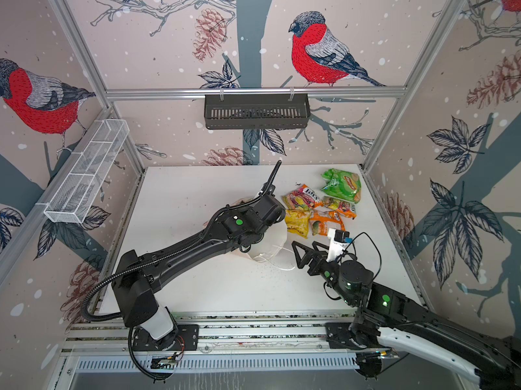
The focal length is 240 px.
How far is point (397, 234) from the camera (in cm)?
103.0
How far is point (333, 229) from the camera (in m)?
0.645
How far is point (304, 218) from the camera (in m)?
0.962
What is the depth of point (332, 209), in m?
0.990
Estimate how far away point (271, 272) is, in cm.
88.3
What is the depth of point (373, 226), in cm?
101.3
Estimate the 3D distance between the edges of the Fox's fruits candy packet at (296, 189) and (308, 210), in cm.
11.5
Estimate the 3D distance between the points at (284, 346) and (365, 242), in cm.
51.4
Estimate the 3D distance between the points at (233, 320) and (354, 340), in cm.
38.0
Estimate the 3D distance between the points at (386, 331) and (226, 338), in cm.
45.9
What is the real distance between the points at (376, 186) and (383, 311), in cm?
79.9
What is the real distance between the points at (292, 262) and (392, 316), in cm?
40.5
